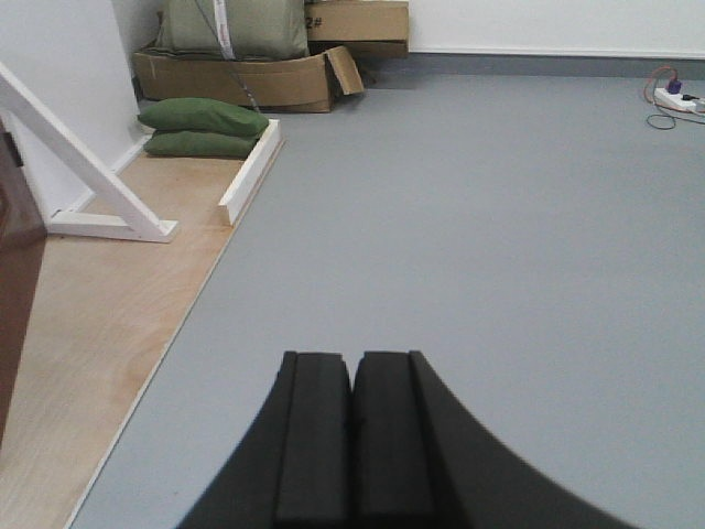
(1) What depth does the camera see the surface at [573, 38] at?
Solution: The surface at [573, 38] sits about 2.74 metres away.
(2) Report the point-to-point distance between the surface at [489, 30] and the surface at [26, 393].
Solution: approx 2.54 metres
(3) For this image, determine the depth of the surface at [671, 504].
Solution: That's 1.01 metres.
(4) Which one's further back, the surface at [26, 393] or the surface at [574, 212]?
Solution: I'd go with the surface at [574, 212].
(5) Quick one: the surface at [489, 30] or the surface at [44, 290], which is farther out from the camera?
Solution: the surface at [489, 30]
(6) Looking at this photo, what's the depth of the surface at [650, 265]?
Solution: Around 1.58 metres.
